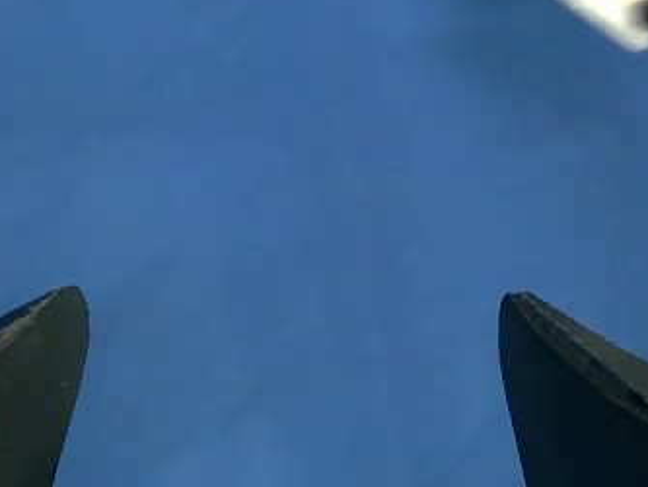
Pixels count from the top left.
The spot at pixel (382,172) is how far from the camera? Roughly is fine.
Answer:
Roughly 45 cm.
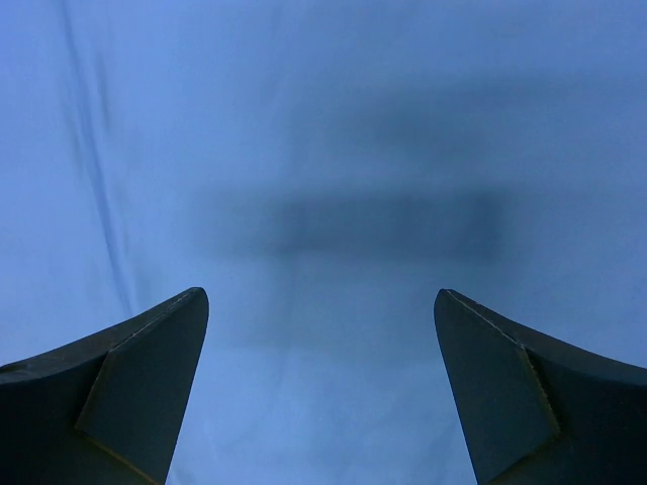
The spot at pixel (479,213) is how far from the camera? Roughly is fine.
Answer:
Roughly 19 cm.
